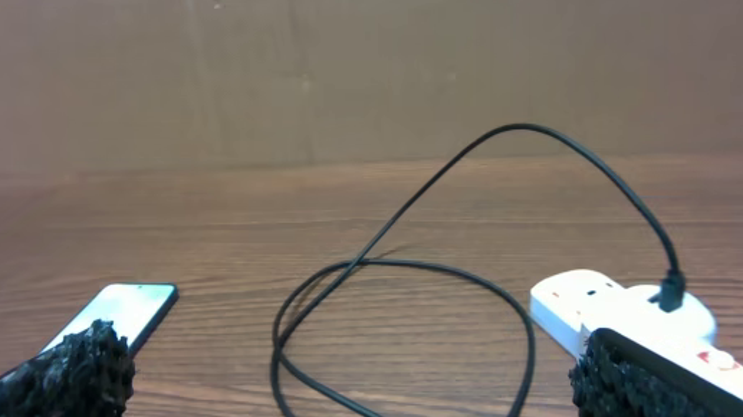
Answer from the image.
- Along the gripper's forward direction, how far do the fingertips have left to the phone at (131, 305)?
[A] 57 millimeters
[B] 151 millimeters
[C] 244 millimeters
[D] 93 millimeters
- [C]
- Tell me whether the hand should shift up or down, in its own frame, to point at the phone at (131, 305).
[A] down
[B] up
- [A]
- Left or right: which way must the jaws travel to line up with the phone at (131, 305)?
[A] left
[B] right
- [A]
